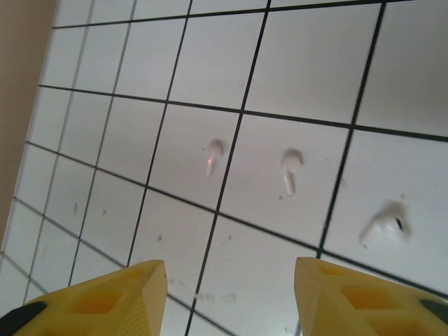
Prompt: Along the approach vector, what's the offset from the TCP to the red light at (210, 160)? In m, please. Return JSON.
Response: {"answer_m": 0.186}

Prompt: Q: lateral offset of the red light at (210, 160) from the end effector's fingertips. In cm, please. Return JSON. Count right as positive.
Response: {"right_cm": -1.6}

